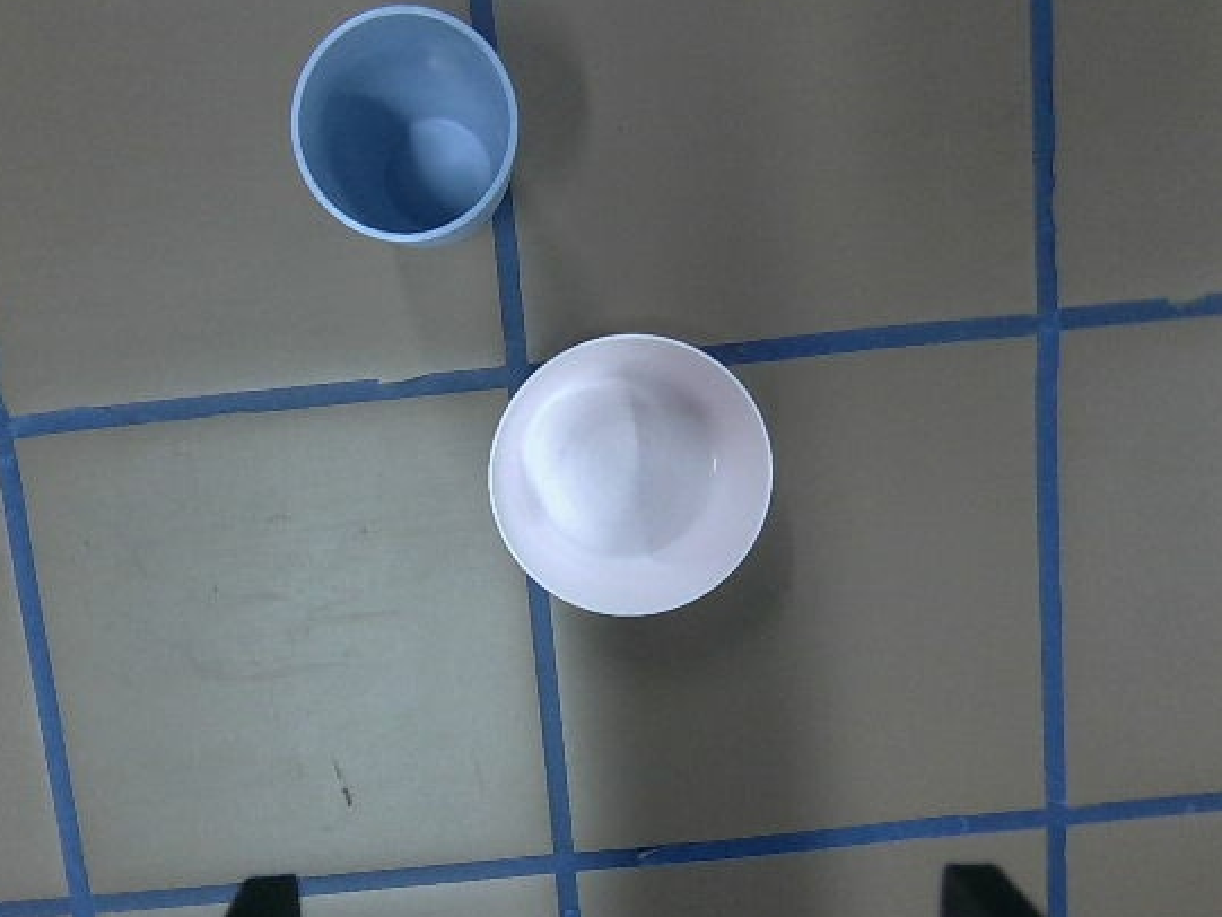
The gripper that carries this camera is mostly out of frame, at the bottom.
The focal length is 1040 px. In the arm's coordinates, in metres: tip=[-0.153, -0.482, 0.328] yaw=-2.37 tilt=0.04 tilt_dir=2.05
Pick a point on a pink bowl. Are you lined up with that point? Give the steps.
Pink bowl: at (629, 473)
Spot straight below the gripper: (568, 534)
Offset right in the picture ≈ 0.028 m
Offset up in the picture ≈ 0.029 m
Picture right, in the arm's axes = (cos(yaw), sin(yaw)) = (cos(-2.37), sin(-2.37)) = (-0.717, -0.697)
Picture up, in the arm's axes = (-sin(yaw), cos(yaw)) = (0.697, -0.717)
Move = offset right · picture right + offset up · picture up = 0.028 · (-0.717, -0.697) + 0.029 · (0.697, -0.717) = (0.000, -0.040) m
New position = tip + move = (-0.153, -0.482) + (0.000, -0.040) = (-0.153, -0.522) m
Distance to move = √(0.000² + (-0.040)²) = 0.040 m
Lined up (within 0.02 m)? 0.040 ≥ 0.02, so no
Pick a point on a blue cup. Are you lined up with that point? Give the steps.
Blue cup: at (403, 123)
Spot straight below the gripper: (568, 534)
Offset right in the picture ≈ -0.072 m
Offset up in the picture ≈ 0.184 m
Picture right, in the arm's axes = (cos(yaw), sin(yaw)) = (cos(-2.37), sin(-2.37)) = (-0.717, -0.697)
Picture up, in the arm's axes = (-sin(yaw), cos(yaw)) = (0.697, -0.717)
Move = offset right · picture right + offset up · picture up = -0.072 · (-0.717, -0.697) + 0.184 · (0.697, -0.717) = (0.180, -0.082) m
New position = tip + move = (-0.153, -0.482) + (0.180, -0.082) = (0.027, -0.564) m
Distance to move = √(0.180² + (-0.082)²) = 0.198 m
Lined up (within 0.02 m)? 0.198 ≥ 0.02, so no
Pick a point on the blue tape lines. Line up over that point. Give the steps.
Blue tape lines: at (16, 538)
Spot straight below the gripper: (568, 534)
Offset right in the picture ≈ -0.260 m
Offset up in the picture ≈ -0.001 m
Picture right, in the arm's axes = (cos(yaw), sin(yaw)) = (cos(-2.37), sin(-2.37)) = (-0.717, -0.697)
Picture up, in the arm's axes = (-sin(yaw), cos(yaw)) = (0.697, -0.717)
Move = offset right · picture right + offset up · picture up = -0.260 · (-0.717, -0.697) + (-0.001) · (0.697, -0.717) = (0.186, 0.182) m
New position = tip + move = (-0.153, -0.482) + (0.186, 0.182) = (0.033, -0.300) m
Distance to move = √(0.186² + 0.182²) = 0.260 m
Lined up to begin with (within 0.02 m)? 0.260 ≥ 0.02, so no
